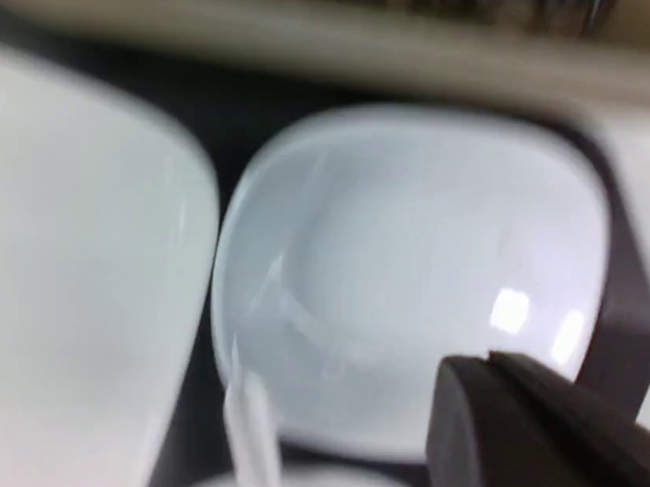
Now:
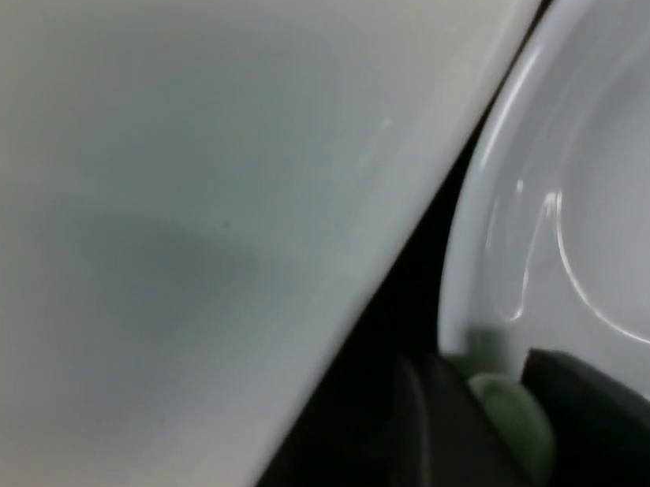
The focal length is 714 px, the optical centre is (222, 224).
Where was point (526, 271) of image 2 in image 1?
[290, 311]
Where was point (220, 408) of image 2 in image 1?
[142, 410]
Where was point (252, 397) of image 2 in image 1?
[158, 402]
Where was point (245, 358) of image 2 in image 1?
[149, 381]
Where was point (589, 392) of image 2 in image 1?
on the gripper
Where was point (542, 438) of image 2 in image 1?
on the gripper
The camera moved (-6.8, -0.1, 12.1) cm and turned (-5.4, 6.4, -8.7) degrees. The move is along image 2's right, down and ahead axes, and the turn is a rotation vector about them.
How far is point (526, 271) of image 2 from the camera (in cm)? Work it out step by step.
Same point in image 1: (290, 311)
Lens distortion: small
Corrected for the turn = (290, 311) rotated by (5.4, -6.4, 8.7) degrees = (201, 246)
Shift in x = 201 - 526 = -325 px
Pixels from centre = 201 - 222 = -21 px
Depth = (focal length · move right - pixels from centre · move ahead) / shift = (714 · (-6.8) - (-21) · 12.1) / (-325) = (-4855.2 - (-254.1)) / (-325) = -4601.1 / (-325) = 14.2 cm
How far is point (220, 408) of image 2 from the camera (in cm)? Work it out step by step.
Same point in image 1: (142, 410)
Lens distortion: small
Corrected for the turn = (142, 410) rotated by (5.4, -6.4, 8.7) degrees = (40, 323)
Shift in x = 40 - 220 = -180 px
Pixels from centre = 40 - 222 = -182 px
Depth = (focal length · move right - pixels from centre · move ahead) / shift = (714 · (-6.8) - (-182) · 12.1) / (-180) = (-4855.2 - (-2202.2)) / (-180) = -2653 / (-180) = 14.7 cm
